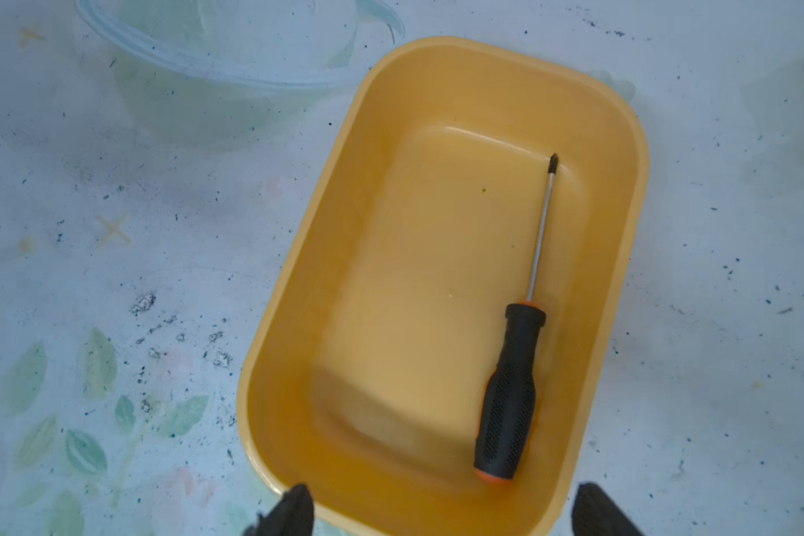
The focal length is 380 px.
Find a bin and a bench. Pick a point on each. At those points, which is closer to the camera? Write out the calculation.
Bin: pixel (330, 221), depth ≈ 21.5 cm
Bench: pixel (795, 338), depth ≈ 24.2 cm
Comparison: 21.5 < 24.2
Answer: bin
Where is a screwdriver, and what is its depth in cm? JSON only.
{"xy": [523, 327], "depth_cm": 23.0}
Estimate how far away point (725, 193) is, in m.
0.260
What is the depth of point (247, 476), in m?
0.239
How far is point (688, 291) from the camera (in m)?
0.249
